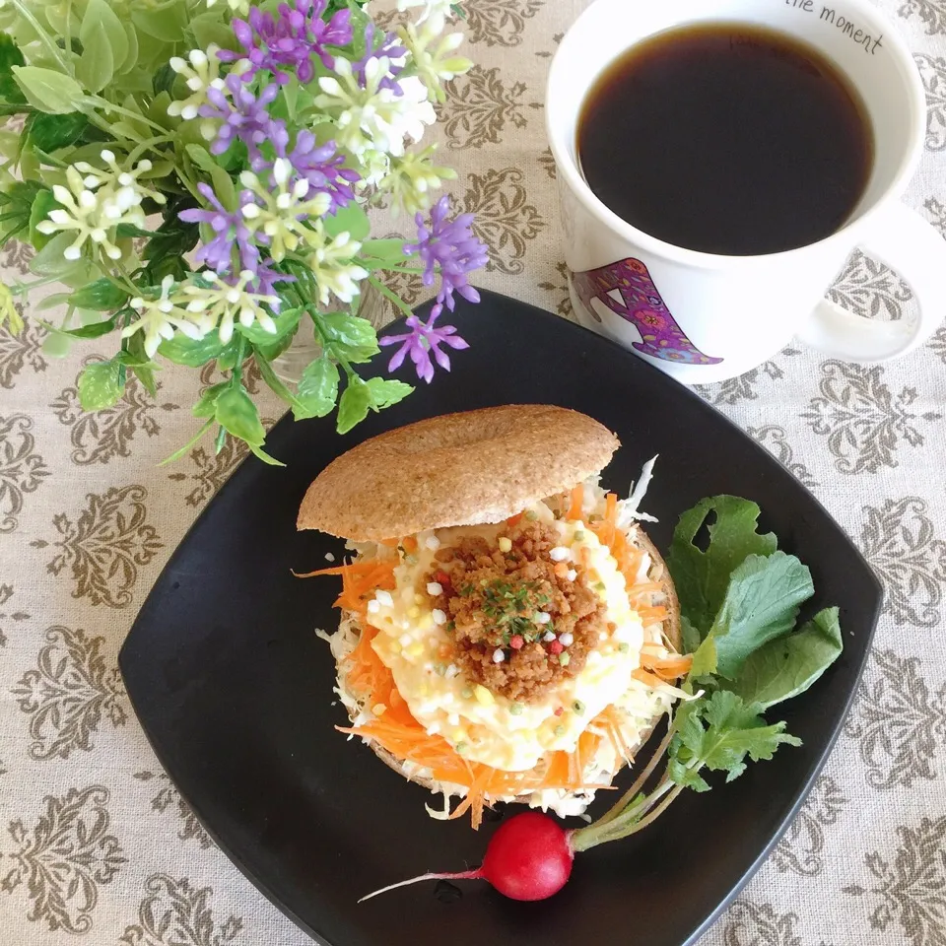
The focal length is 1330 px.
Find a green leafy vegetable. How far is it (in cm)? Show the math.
Position in the image: (727, 658)
Edges: (633, 833), (772, 534)
Size in pixels = √((772 - 633)² + (833 - 534)²) = 330 px
Physical size ≈ 9.6 cm
Depth = focal length · physical size / size in pixels = 1330 · 9.6 / 330 = 38.7 cm
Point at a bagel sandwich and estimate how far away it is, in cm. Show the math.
Position in the image: (498, 606)
Edges: (436, 417), (569, 813)
Size in pixels = √((569 - 436)² + (813 - 417)²) = 418 px
Physical size ≈ 12.1 cm
Depth = focal length · physical size / size in pixels = 1330 · 12.1 / 418 = 38.5 cm
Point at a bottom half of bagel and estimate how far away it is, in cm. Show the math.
Position in the image: (554, 766)
Edges: (344, 730), (675, 686)
Size in pixels = √((675 - 344)² + (730 - 686)²) = 334 px
Physical size ≈ 9.9 cm
Depth = focal length · physical size / size in pixels = 1330 · 9.9 / 334 = 39.4 cm
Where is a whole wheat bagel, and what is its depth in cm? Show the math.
Position in the image: (668, 634)
Edges: (372, 746), (674, 595)
Size in pixels = √((674 - 372)² + (746 - 595)²) = 338 px
Physical size ≈ 10.3 cm
Depth = focal length · physical size / size in pixels = 1330 · 10.3 / 338 = 40.5 cm
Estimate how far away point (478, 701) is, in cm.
37.6
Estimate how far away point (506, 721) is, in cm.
37.7
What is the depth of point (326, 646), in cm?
41.4
